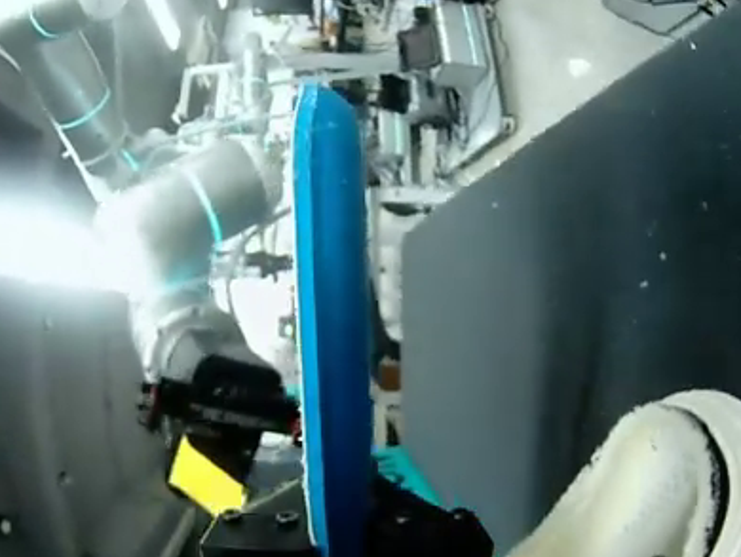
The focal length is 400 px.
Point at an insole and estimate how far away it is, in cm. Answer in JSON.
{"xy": [327, 398], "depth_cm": 7.3}
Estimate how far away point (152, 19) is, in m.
3.046
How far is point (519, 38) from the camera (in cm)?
126.7
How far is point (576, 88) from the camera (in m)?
1.008
